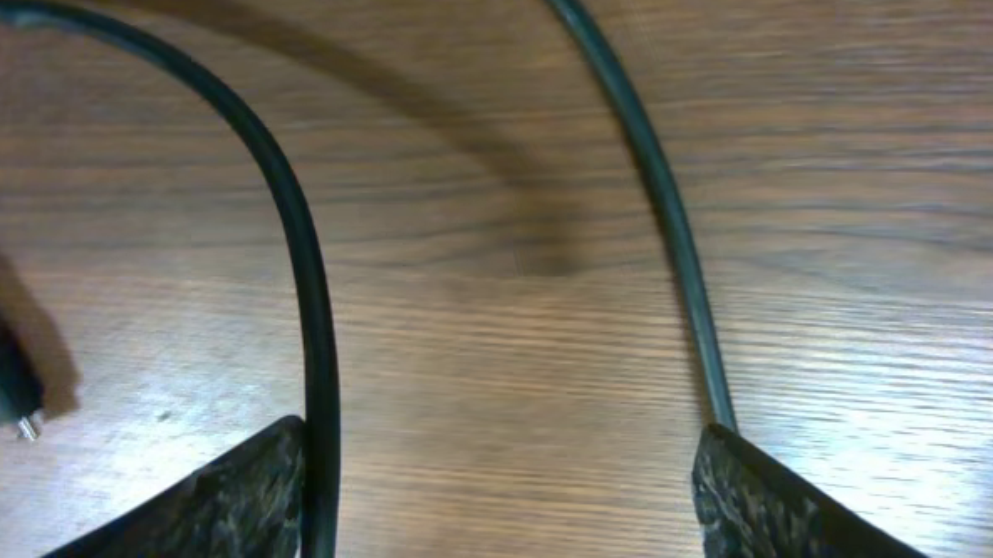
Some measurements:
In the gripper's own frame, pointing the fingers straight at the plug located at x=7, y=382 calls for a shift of 14 centimetres left and 3 centimetres down.
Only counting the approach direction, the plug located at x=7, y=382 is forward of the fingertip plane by 5 centimetres.
